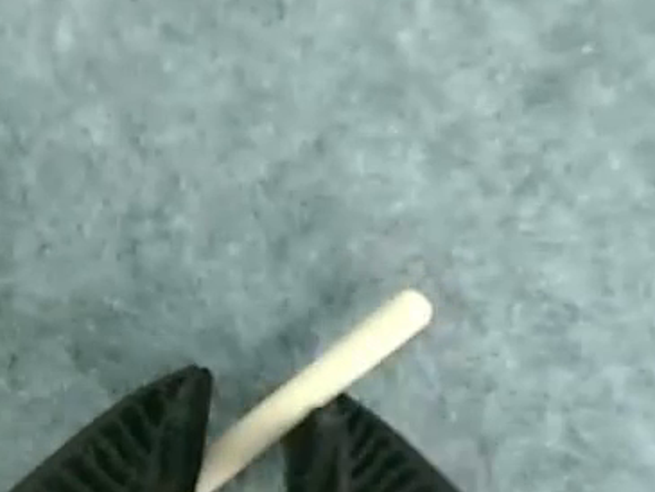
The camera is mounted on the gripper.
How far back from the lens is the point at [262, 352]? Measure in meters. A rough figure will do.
~0.12 meters
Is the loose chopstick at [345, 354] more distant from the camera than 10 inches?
no
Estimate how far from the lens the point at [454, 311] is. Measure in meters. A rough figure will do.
~0.12 meters
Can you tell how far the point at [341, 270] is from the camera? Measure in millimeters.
~120 millimeters
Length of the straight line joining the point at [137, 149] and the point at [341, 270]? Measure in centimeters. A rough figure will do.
~4 centimeters
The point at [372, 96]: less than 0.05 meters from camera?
no
